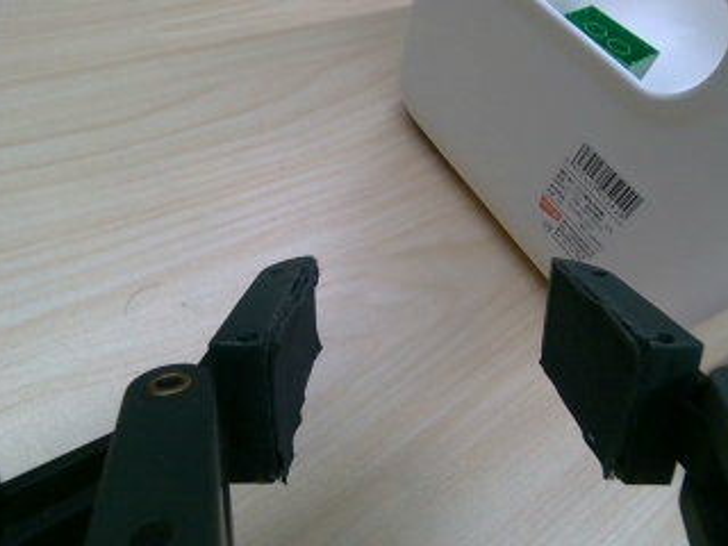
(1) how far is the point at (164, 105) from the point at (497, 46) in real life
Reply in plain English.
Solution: The distance of the point at (497, 46) from the point at (164, 105) is about 5.5 inches.
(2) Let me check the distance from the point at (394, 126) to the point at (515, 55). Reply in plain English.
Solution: A string stretched from the point at (394, 126) to the point at (515, 55) would measure 3.4 inches.
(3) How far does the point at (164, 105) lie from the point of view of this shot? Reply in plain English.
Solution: The depth of the point at (164, 105) is 8.4 inches.
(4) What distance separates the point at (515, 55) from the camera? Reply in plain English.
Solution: Along the camera's viewing axis, the point at (515, 55) is 5.9 inches out.
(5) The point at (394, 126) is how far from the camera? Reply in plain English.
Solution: From the viewpoint of this photo, the point at (394, 126) is 9.0 inches away.
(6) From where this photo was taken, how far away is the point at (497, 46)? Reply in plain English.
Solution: The z-distance from the camera to the point at (497, 46) is 6.1 inches.
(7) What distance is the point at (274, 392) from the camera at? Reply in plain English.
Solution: The scene depth at the point at (274, 392) is 3.0 inches.
